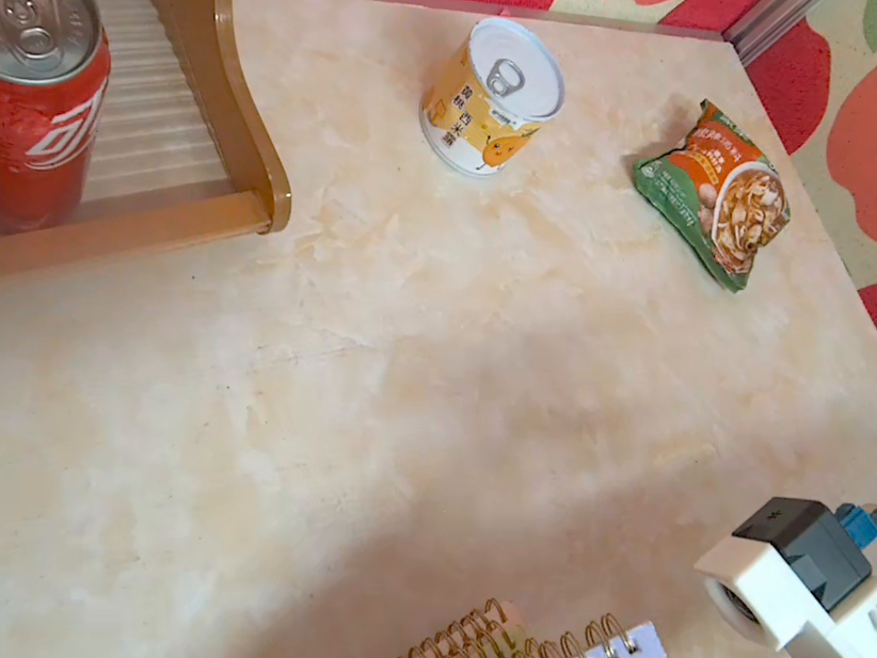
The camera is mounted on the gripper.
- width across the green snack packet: 4.2 inches
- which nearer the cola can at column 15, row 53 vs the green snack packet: The cola can
